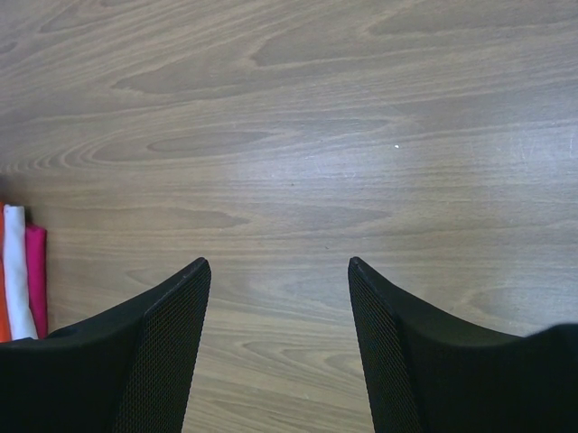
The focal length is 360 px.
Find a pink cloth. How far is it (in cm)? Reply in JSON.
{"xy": [34, 234], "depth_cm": 48.5}
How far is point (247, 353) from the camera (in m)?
0.364
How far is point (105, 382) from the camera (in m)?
0.068
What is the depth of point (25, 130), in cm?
48.9
